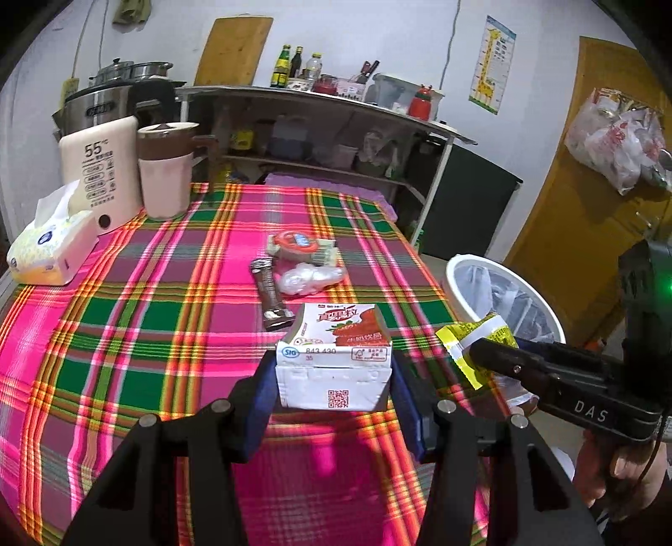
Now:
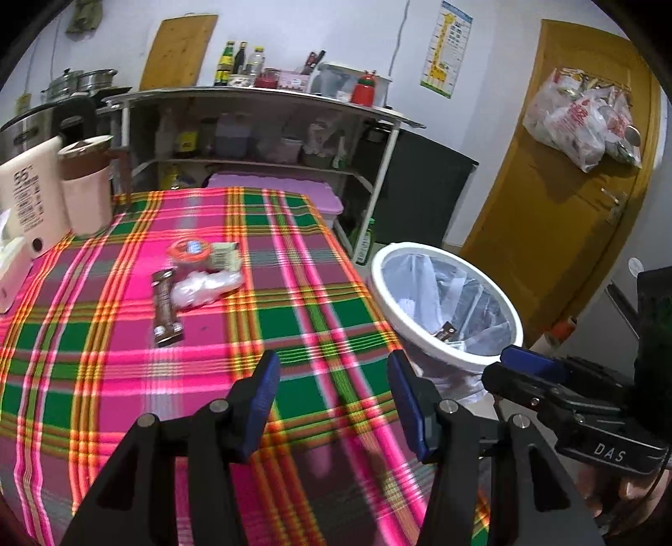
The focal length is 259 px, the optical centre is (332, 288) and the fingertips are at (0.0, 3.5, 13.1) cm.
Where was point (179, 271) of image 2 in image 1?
[279, 261]
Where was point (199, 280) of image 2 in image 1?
[309, 271]
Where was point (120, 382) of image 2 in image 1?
[226, 363]
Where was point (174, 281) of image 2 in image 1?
[278, 270]
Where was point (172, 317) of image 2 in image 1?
[279, 303]
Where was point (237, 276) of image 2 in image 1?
[340, 271]
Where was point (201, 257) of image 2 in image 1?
[310, 250]
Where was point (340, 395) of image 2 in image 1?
[434, 380]
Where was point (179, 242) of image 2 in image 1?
[284, 234]
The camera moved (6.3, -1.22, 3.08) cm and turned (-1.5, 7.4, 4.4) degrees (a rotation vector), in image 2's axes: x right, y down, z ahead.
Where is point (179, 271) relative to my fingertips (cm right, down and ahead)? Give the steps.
Match in image 1: (279, 261)
Lens distortion: too large to triangulate
Estimated depth ≈ 22.0 cm
Right of the camera ≈ -14.8 cm
Down from the camera ≈ -1.7 cm
From the fingertips = (right, down, depth) - fingertips = (-14.8, -1.7, 22.0) - (0.0, 3.5, 13.1) = (-14.8, -5.2, 8.9) cm
Would closing now pinch that exact spot? no
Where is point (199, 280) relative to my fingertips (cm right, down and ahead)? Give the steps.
Match in image 1: (309, 271)
Lens distortion: too large to triangulate
Estimated depth ≈ 20.8 cm
Right of the camera ≈ -11.7 cm
Down from the camera ≈ -0.7 cm
From the fingertips = (right, down, depth) - fingertips = (-11.7, -0.7, 20.8) - (0.0, 3.5, 13.1) = (-11.7, -4.2, 7.7) cm
Would closing now pinch that exact spot? no
